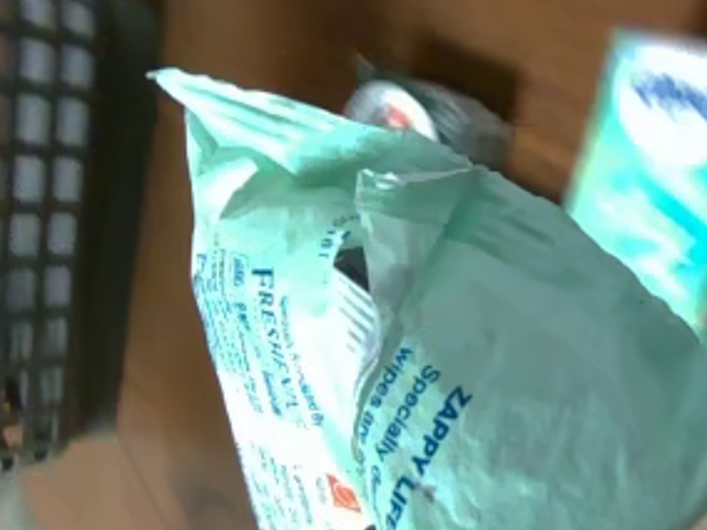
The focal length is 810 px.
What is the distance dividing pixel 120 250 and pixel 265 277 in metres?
0.476

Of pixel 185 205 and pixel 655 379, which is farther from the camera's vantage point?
pixel 185 205

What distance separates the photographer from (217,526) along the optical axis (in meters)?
0.472

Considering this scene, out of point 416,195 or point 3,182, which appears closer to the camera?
point 416,195

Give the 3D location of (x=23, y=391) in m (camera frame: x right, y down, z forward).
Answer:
(-0.217, 0.085, 0.554)

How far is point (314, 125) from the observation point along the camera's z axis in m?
0.115

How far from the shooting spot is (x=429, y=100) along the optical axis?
274 millimetres

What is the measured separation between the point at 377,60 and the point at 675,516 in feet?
0.954

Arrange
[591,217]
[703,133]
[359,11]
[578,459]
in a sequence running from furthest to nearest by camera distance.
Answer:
1. [359,11]
2. [591,217]
3. [703,133]
4. [578,459]

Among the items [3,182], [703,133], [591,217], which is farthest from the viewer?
[3,182]

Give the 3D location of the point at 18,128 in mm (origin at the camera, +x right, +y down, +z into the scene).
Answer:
(-194, -80, 493)

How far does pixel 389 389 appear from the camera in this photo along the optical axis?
0.078m

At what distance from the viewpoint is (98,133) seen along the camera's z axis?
1.720ft

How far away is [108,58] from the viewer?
0.513 metres

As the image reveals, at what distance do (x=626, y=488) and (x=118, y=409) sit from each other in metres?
0.581

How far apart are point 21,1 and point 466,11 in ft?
0.975

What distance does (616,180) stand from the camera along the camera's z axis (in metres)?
0.201

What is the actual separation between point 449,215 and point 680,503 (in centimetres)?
3.7

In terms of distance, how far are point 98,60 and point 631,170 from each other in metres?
0.396

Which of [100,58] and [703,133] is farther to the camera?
[100,58]

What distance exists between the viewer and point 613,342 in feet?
0.251

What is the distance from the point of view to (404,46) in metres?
0.323

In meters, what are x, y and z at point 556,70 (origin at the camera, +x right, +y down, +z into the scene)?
(0.066, -0.062, 0.256)
